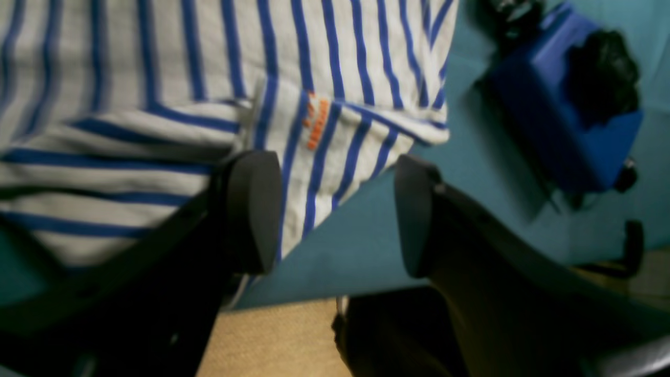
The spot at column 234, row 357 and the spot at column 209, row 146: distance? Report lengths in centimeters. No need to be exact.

92

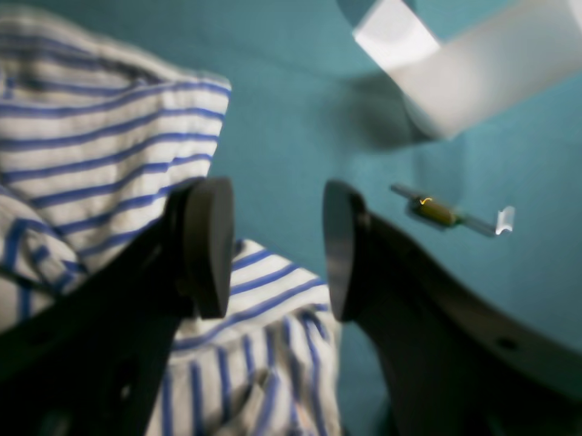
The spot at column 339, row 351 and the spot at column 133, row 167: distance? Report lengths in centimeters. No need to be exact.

20

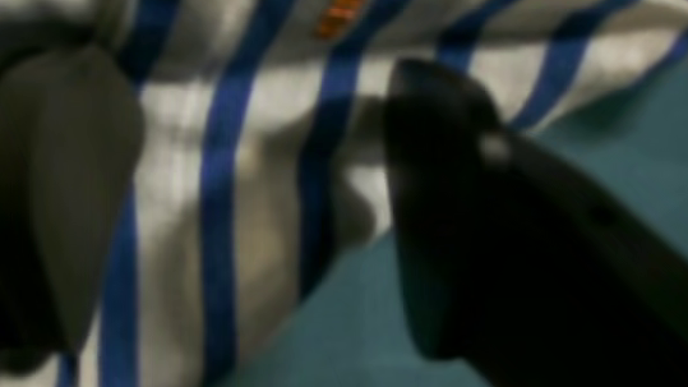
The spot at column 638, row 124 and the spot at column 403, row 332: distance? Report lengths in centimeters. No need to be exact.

6

